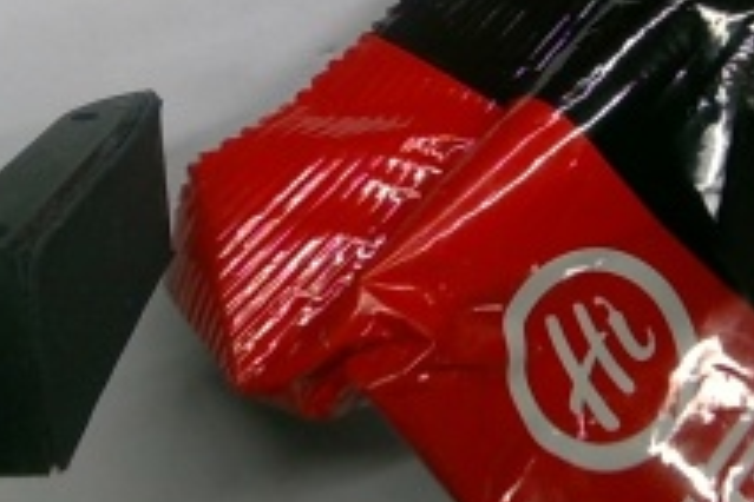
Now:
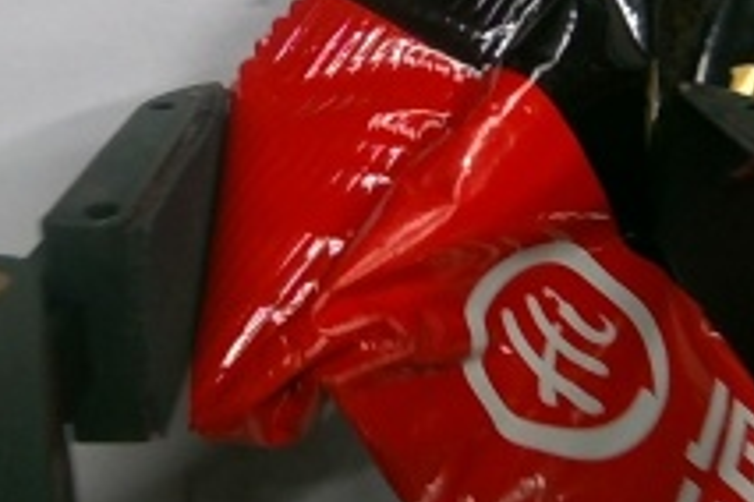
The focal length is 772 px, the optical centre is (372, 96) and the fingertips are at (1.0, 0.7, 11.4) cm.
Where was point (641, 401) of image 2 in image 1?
[660, 418]
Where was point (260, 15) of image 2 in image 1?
[324, 60]
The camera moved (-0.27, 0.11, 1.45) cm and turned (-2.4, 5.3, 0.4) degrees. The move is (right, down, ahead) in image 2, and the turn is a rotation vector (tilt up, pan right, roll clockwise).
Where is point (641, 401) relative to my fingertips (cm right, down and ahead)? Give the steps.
In image 1: (660, 418)
Lens distortion: small
With the camera's turn undone = (660, 418) rotated by (2.4, -5.3, -0.4) degrees = (579, 370)
Disparity in x = 579 - 641 = -62 px
Pixels from centre = 579 - 372 = 207 px
Depth = (focal length · move right - pixels from centre · move ahead) / disparity = (772 · (-0.27) - 207 · 1.45) / (-62) = (-208.44 - 300.15) / (-62) = -508.59 / (-62) = 8.2 cm
Right of the camera = (x - centre x) · depth / focal length = (641 - 372) · 8.2 / 772 = 2.9 cm
Down from the camera = (y - centre y) · depth / focal length = (401 - 96) · 8.2 / 772 = 3.2 cm
From the fingertips = (right, down, depth) - fingertips = (2.9, 3.2, 8.2) - (1.0, 0.7, 11.4) = (1.9, 2.5, -3.2) cm
Between the fingers? maybe
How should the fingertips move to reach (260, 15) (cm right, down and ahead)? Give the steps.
In image 1: (324, 60)
Lens distortion: small, but the shift is too small to rely on once the turn is undone
Depth by eye ≈ 11.9 cm
Right of the camera = (x - centre x) · depth / focal length = (260 - 372) · 11.9 / 772 = -1.7 cm
Down from the camera = (y - centre y) · depth / focal length = (15 - 96) · 11.9 / 772 = -1.2 cm
From the fingertips = (right, down, depth) - fingertips = (-1.7, -1.2, 11.9) - (1.0, 0.7, 11.4) = (-2.7, -1.9, 0.5) cm
Between the fingers? maybe
